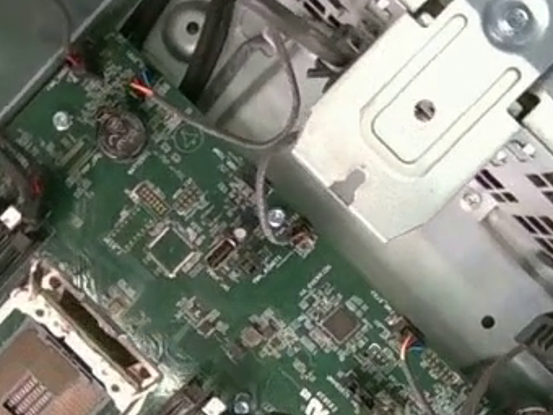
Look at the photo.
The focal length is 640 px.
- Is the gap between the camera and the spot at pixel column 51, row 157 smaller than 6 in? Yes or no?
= no
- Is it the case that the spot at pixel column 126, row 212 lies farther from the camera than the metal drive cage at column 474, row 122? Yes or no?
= yes
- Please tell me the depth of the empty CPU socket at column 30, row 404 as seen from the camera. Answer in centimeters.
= 27.3
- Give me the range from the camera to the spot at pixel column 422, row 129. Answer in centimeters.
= 19.5
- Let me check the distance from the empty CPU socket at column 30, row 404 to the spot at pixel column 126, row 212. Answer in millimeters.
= 96
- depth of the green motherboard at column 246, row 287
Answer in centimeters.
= 27.6
